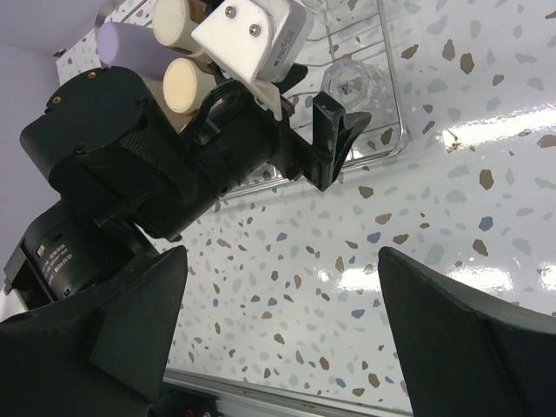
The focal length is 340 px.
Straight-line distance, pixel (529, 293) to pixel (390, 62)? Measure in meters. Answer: around 0.281 meters
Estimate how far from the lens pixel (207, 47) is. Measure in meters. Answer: around 0.192 meters
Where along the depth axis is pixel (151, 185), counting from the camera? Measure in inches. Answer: around 7.9 inches
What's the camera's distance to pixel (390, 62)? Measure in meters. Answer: around 0.379 meters
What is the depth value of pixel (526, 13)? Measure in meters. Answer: around 0.313 meters
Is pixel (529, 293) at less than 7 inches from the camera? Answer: nope
